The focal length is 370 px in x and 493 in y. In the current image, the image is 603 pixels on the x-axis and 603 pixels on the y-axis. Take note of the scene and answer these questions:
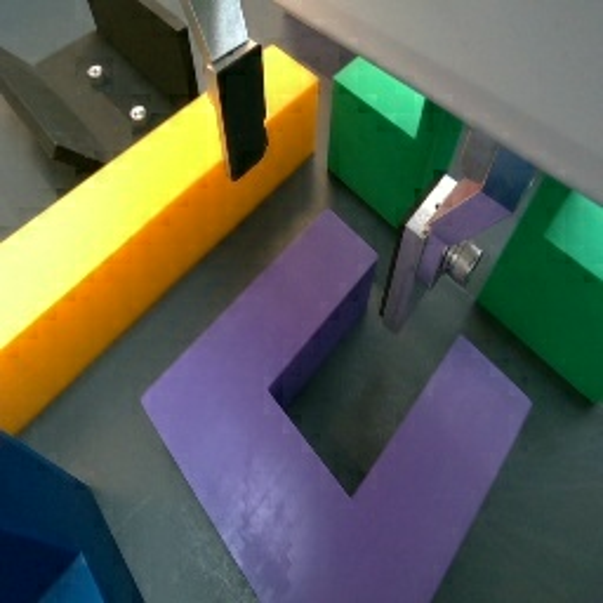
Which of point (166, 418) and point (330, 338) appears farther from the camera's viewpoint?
point (330, 338)

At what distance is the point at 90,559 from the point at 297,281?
0.326ft

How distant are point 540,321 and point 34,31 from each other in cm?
37.5

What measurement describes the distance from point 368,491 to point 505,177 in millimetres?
80

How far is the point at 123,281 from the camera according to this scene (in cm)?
16.1

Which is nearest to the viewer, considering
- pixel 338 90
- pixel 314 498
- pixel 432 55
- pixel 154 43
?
pixel 432 55

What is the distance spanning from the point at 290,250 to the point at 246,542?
0.09m

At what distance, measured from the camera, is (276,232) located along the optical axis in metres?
0.20

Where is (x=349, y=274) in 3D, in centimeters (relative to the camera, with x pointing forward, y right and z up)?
(15.4, 2.3, 0.8)

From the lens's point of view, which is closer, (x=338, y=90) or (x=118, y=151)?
(x=338, y=90)

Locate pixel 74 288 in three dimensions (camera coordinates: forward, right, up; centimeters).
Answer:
(14.4, -8.7, 0.4)

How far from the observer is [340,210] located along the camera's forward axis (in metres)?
0.21

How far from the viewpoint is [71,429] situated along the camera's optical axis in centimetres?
15.6

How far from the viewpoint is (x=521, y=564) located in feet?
0.45

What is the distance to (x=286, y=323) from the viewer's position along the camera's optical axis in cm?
14.4

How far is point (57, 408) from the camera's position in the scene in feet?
0.53

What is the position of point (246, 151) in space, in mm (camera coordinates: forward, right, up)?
(152, -20, 46)

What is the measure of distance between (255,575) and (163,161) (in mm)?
136

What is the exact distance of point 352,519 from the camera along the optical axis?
0.12 m

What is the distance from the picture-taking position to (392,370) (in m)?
0.17

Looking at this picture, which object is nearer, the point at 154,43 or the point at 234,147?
the point at 234,147

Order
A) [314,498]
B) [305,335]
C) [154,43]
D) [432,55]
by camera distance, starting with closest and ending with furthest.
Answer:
[432,55] < [314,498] < [305,335] < [154,43]

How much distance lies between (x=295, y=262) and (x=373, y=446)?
0.07 meters
